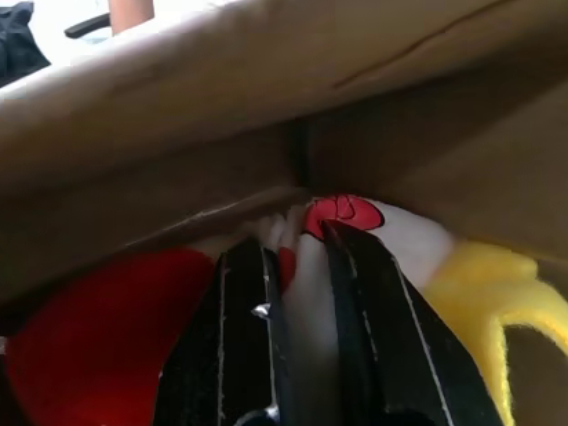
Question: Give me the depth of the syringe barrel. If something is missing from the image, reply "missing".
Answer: missing

Question: Looking at this photo, what's the depth of the white plush toy? If something is missing from the image, reply "missing".
Answer: Looking through the camera, the white plush toy is about 10.9cm away.

